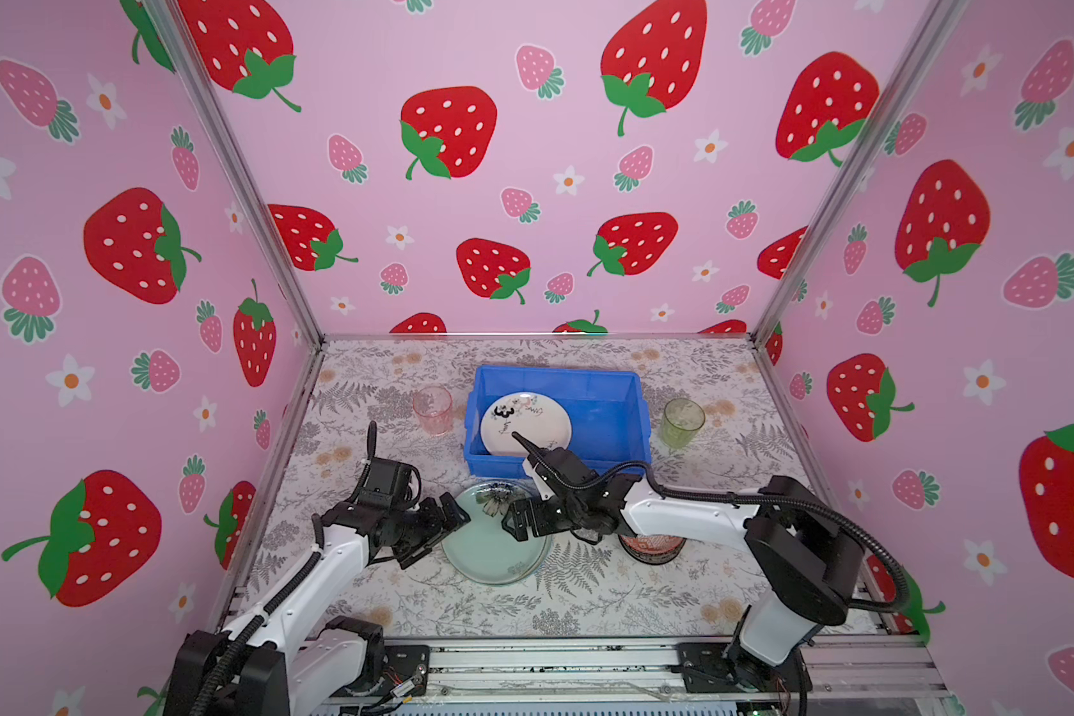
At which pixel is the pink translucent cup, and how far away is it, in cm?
(434, 409), 108.9 cm
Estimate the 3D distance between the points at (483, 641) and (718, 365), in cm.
84.3
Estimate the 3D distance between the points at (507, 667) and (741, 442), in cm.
67.0
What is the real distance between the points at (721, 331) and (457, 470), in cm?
81.7
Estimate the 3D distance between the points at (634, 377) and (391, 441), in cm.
55.8
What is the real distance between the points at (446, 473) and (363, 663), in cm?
39.9
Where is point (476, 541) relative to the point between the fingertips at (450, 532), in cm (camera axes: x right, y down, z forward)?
4.7, 2.1, 1.3
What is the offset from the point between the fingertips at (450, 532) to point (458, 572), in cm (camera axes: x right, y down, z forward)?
1.7, 6.9, -0.8
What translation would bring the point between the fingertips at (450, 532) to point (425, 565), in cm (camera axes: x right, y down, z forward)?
-4.9, 6.6, 1.6
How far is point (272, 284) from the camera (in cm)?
109.2
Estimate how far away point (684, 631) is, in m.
0.797
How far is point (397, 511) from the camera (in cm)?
72.2
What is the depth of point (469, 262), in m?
1.108
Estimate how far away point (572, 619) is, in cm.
81.0
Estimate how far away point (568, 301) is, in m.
1.200
